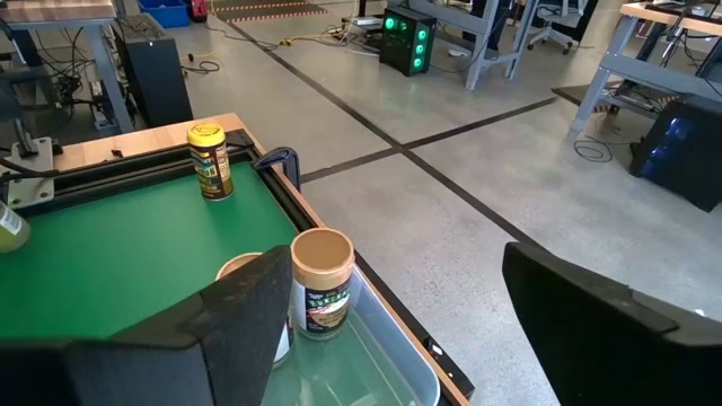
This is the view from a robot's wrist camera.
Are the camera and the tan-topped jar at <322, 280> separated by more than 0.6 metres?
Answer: no
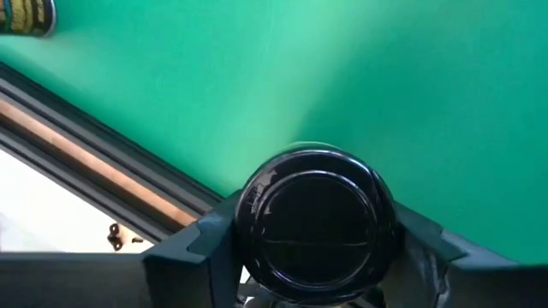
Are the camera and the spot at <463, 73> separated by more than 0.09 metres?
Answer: yes
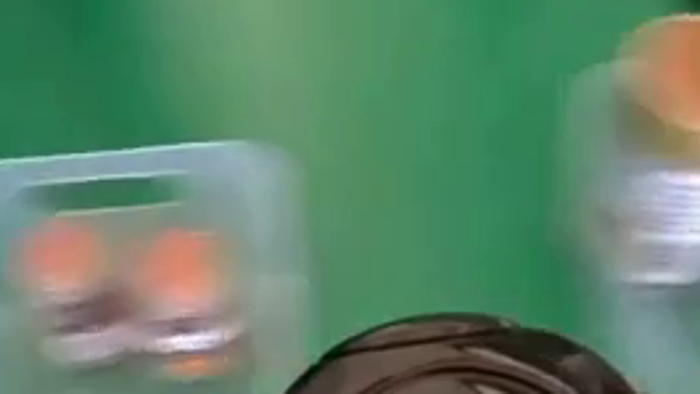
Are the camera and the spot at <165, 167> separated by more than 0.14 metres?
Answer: yes
